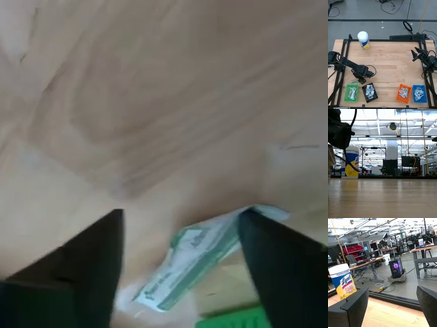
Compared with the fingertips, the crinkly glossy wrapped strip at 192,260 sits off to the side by 0.6 cm right.
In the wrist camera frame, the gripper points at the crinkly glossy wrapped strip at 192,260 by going down.
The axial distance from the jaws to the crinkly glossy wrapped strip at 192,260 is 0.7 cm.
